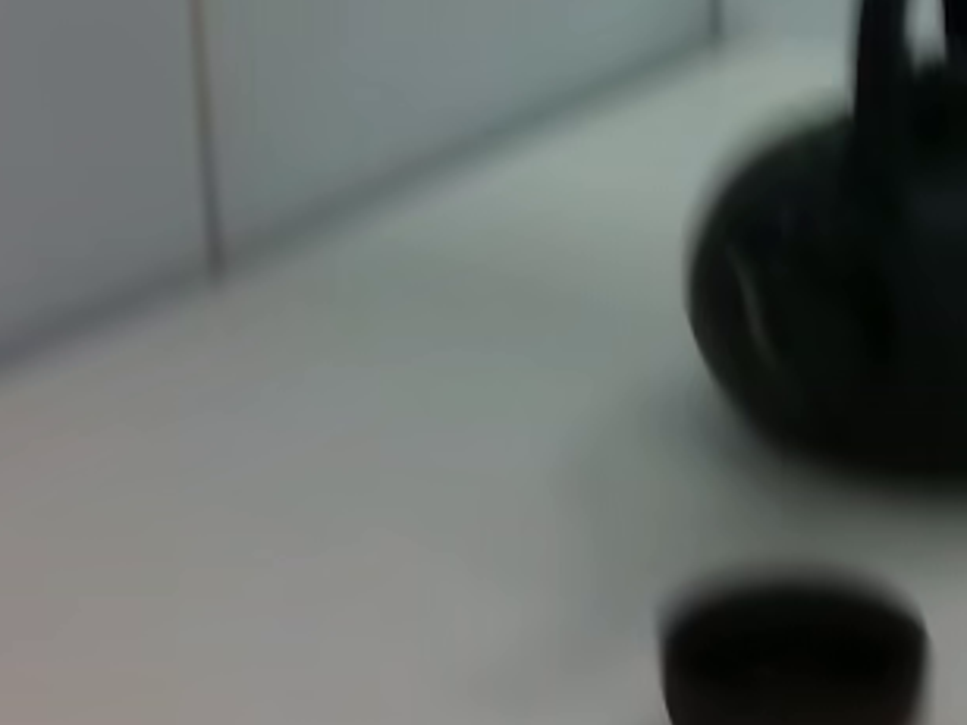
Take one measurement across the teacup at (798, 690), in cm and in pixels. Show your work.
Actual size ≈ 4.8 cm
Opposite edges: (664, 690), (921, 690)
Size in pixels = 921 − 664 = 257 px
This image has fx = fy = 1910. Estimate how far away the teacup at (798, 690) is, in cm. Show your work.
Distance = focal length × actual size ÷ size in pixels = 1910 × 4.8 ÷ 257 = 35.7 cm
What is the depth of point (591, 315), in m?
0.632
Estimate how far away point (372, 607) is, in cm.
44.7
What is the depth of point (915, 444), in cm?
47.0
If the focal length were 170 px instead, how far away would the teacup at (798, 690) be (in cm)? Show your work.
Distance = focal length × actual size ÷ size in pixels = 170 × 4.8 ÷ 257 = 3.2 cm
